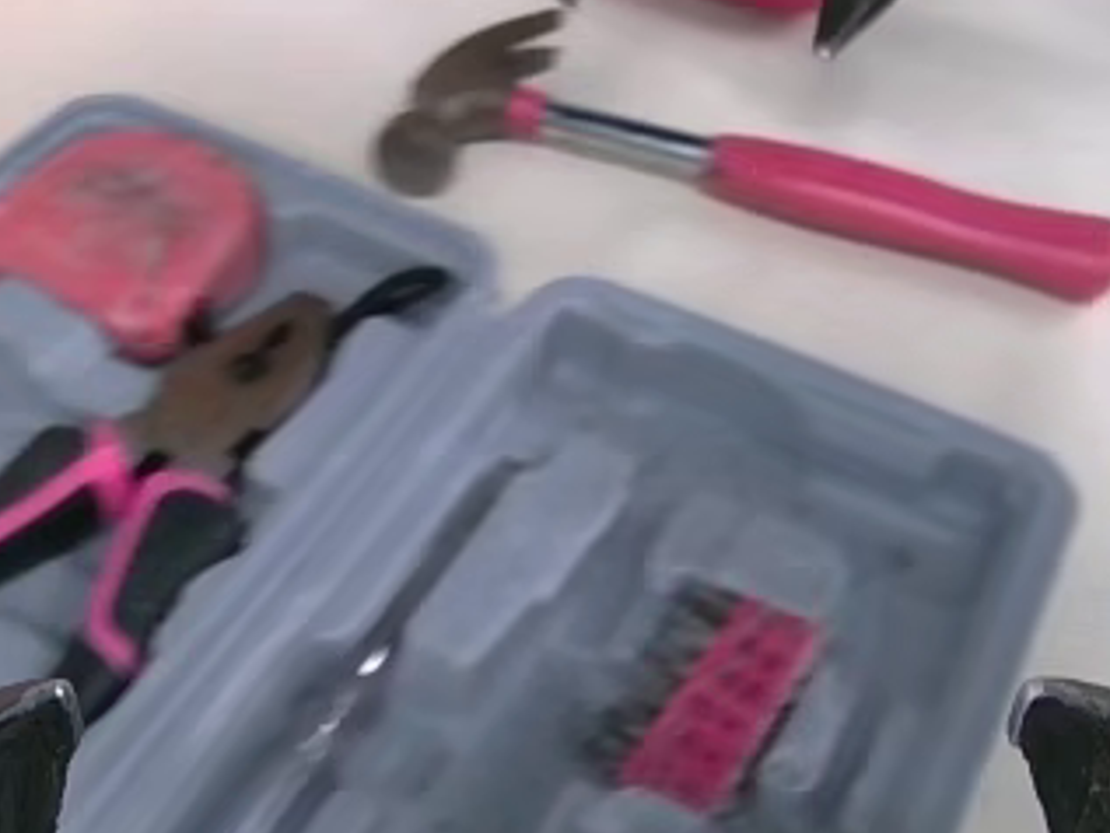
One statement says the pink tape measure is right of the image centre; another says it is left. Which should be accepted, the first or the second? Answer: the second
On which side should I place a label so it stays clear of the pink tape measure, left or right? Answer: right
